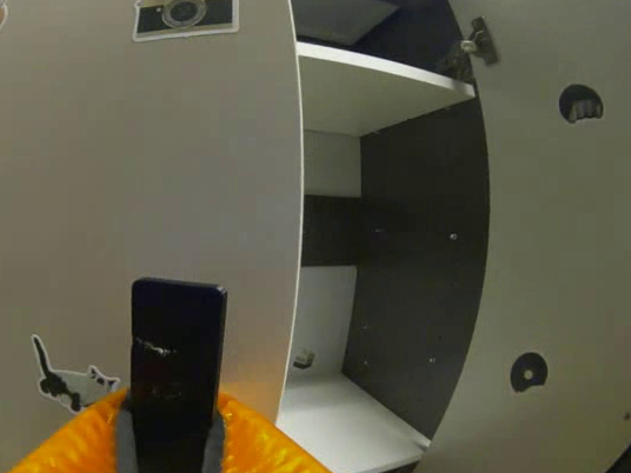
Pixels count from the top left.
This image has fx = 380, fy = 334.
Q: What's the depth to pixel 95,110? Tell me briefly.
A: 146 mm from the camera.
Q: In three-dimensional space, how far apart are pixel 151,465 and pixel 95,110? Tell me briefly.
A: I get 177 mm.
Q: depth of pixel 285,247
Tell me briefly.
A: Pixel 285,247 sits about 151 mm away.
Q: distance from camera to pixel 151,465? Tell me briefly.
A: 102 mm from the camera.
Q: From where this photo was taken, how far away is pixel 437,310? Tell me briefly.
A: The camera is 440 mm from pixel 437,310.
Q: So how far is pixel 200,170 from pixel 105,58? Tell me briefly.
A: About 85 mm, straight-line.
